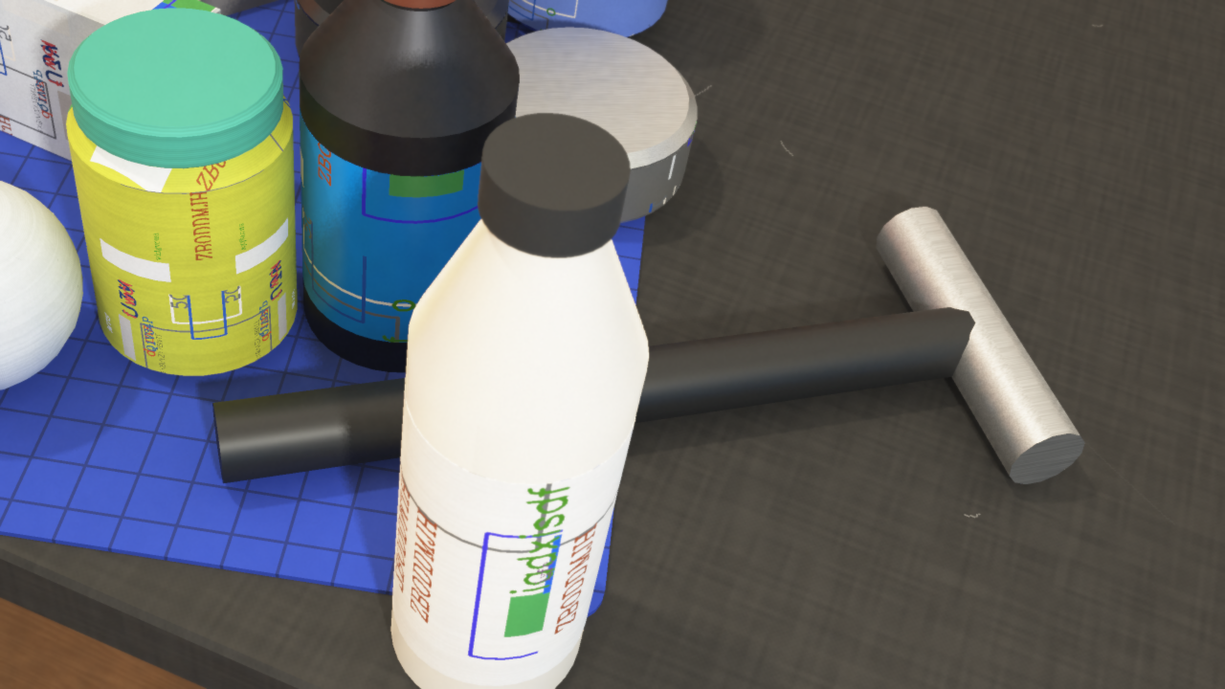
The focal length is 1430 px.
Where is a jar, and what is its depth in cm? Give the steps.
Position in the image: (186, 188)
Endpoints: (80, 209), (293, 173)
Span in the image = √((293 - 80)² + (209 - 173)²) = 216 px
Physical span ≈ 6.2 cm
Depth = focal length × physical span / span in the image = 1430 × 6.2 / 216 = 41.0 cm
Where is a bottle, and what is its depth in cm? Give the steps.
Position in the image: (517, 416)
Endpoints: (404, 395), (637, 410)
Span in the image = √((637 - 404)² + (410 - 395)²) = 233 px
Physical span ≈ 5.3 cm
Depth = focal length × physical span / span in the image = 1430 × 5.3 / 233 = 32.5 cm
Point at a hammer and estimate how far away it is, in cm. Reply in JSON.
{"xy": [738, 375], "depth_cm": 46.9}
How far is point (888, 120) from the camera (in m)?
0.615
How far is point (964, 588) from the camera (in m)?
0.454
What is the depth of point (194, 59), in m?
0.409
